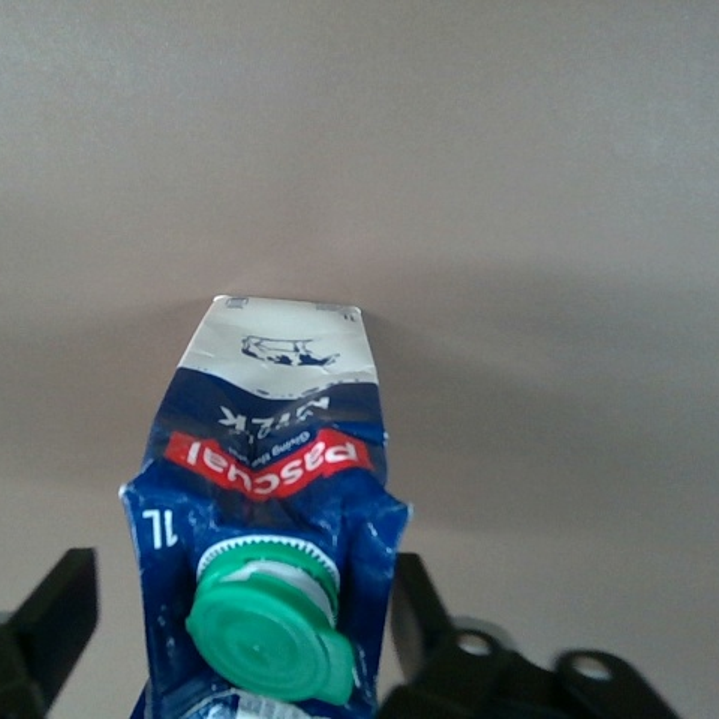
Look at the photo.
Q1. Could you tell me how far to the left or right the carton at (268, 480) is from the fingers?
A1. right by 0.6 centimeters

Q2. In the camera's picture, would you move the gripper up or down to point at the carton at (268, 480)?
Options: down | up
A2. up

